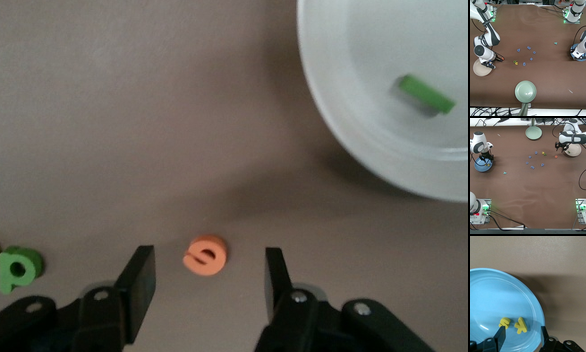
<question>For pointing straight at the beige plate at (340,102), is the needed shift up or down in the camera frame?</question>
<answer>The answer is up.</answer>
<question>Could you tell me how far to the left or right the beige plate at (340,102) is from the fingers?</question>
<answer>6.6 cm right, roughly.</answer>
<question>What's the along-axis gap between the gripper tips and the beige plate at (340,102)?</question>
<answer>Estimated 2.3 cm.</answer>
